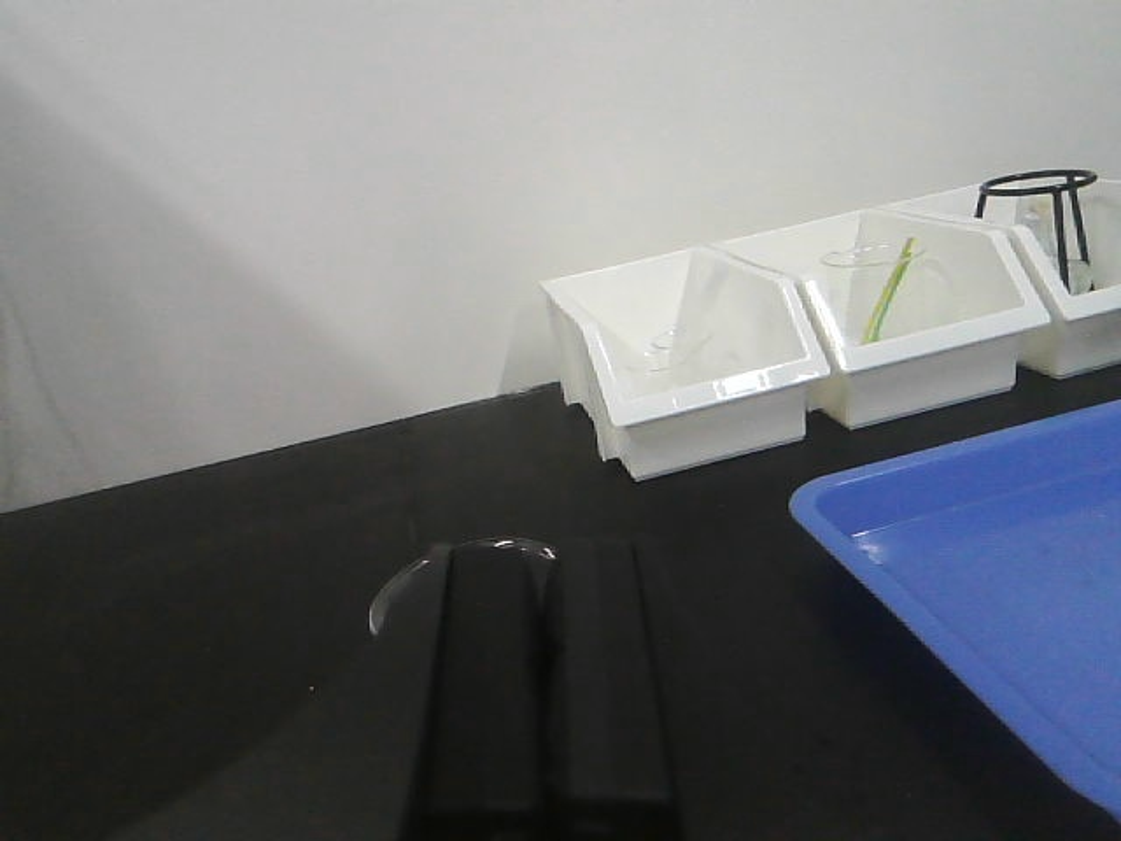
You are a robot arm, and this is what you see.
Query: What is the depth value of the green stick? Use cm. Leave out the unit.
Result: 68.3
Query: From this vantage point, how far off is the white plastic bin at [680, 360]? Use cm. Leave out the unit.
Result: 76.3
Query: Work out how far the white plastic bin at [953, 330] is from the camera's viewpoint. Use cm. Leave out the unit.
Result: 59.0
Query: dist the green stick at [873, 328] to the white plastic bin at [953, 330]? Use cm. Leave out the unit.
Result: 9.5
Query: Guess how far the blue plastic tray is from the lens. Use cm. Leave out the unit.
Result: 44.6
